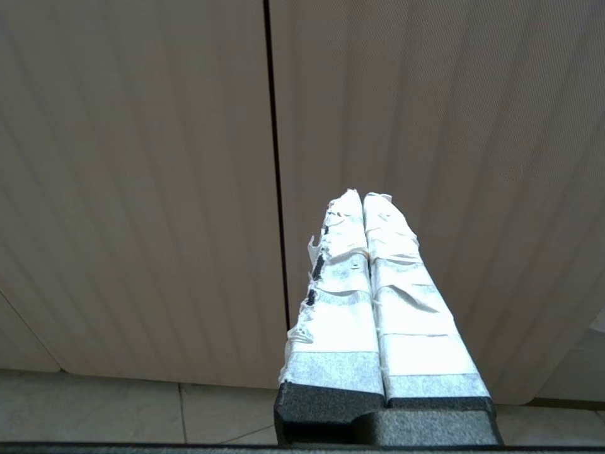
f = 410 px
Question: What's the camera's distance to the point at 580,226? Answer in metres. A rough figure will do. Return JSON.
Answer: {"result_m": 0.41}

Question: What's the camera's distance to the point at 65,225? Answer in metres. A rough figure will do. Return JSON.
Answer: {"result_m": 0.48}

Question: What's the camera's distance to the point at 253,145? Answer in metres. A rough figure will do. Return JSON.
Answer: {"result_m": 0.39}

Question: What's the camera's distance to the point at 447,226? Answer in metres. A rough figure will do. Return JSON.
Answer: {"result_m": 0.42}

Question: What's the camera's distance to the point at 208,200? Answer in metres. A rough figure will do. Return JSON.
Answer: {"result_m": 0.44}

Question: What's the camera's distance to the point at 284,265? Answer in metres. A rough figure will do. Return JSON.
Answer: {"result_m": 0.50}

